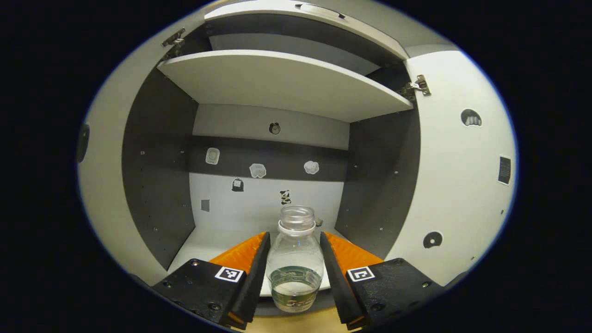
<question>How far is the point at <332, 157> from me, looking through this camera?</question>
<answer>43.2 centimetres.</answer>
<question>How far is the point at <298, 275> from me, looking through this camera?</question>
<answer>9.7 centimetres.</answer>
<question>How far is the point at <244, 69> from me, looking through this camera?</question>
<answer>17.9 centimetres.</answer>
<question>How far is the point at <243, 195> from me, looking through this camera?</question>
<answer>37.9 centimetres.</answer>
